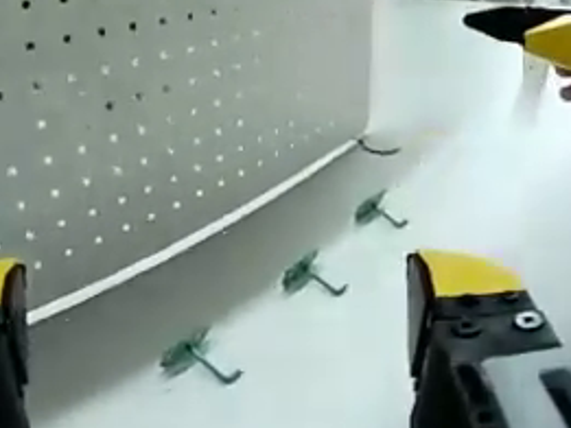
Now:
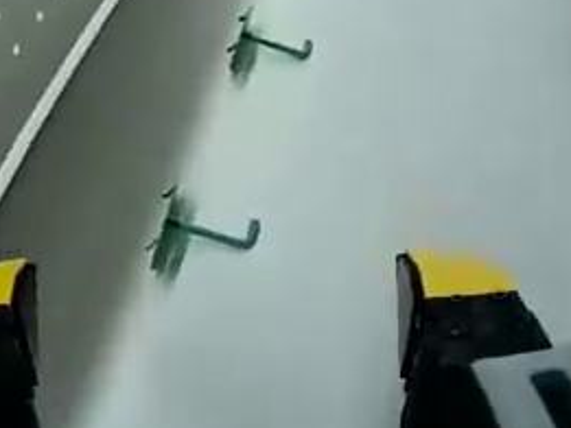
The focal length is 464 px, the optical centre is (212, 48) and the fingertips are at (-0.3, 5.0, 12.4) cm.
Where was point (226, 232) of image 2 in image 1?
[219, 369]
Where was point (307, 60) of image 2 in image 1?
[339, 296]
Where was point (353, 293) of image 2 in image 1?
out of view
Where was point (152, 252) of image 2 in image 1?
[166, 356]
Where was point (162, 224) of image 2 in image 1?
[183, 345]
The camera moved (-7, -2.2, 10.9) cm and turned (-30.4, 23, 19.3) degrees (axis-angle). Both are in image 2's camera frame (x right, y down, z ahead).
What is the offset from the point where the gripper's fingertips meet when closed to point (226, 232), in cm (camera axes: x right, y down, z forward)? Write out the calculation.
Match in image 1: (219, 369)
Lens distortion: too large to triangulate
Depth by eye ≈ 20.1 cm
Right of the camera ≈ 0.6 cm
Down from the camera ≈ 8.4 cm
Offset = (right, down, depth) - fingertips = (0.6, 8.4, 20.1) - (-0.3, 5.0, 12.4) = (0.9, 3.4, 7.7) cm
Between the fingers? no
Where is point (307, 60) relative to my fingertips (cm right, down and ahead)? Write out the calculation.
Match in image 1: (339, 296)
Lens distortion: too large to triangulate
Depth by eye ≈ 26.6 cm
Right of the camera = (x - centre x) × depth / focal length = (307 - 212) × 26.6 / 464 = 5.4 cm
Down from the camera = (y - centre y) × depth / focal length = (60 - 48) × 26.6 / 464 = 0.7 cm
Offset = (right, down, depth) - fingertips = (5.4, 0.7, 26.6) - (-0.3, 5.0, 12.4) = (5.7, -4.3, 14.2) cm
Between the fingers? no
